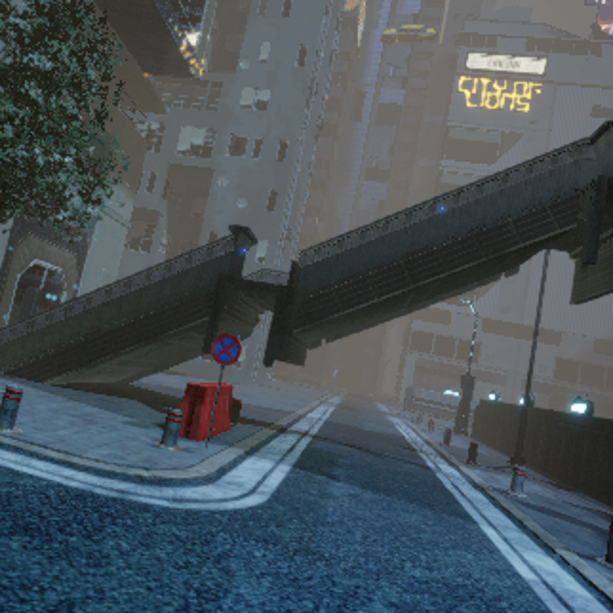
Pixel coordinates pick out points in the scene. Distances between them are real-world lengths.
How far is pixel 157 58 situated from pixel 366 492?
744 inches

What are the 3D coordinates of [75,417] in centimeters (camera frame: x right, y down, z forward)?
(-382, 181, 963)

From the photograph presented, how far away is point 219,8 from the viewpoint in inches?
1561

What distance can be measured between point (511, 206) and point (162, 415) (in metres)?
8.21

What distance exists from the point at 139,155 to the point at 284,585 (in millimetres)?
24344

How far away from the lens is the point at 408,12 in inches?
3023

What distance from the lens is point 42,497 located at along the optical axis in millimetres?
5300

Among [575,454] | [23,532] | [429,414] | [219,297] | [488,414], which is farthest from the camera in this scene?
[429,414]

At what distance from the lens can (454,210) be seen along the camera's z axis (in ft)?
42.3

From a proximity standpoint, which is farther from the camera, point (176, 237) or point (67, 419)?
point (176, 237)

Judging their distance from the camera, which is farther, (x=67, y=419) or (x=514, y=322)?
(x=514, y=322)

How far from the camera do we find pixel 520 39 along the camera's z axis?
80.5m

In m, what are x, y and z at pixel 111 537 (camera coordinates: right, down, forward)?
(-1.57, 1.83, 4.78)

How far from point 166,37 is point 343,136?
53.5 m

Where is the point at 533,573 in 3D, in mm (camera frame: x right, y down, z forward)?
(2355, 2840, 7251)

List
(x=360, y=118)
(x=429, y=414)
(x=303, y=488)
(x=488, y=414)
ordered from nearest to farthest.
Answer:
1. (x=303, y=488)
2. (x=488, y=414)
3. (x=429, y=414)
4. (x=360, y=118)

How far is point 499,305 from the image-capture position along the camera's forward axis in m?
77.1

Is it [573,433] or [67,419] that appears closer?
[67,419]

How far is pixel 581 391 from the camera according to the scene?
75.4 metres

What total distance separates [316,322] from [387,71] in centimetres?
7054

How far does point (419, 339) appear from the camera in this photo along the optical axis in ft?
254

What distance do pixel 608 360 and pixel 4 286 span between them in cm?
7193

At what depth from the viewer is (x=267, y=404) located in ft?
74.4
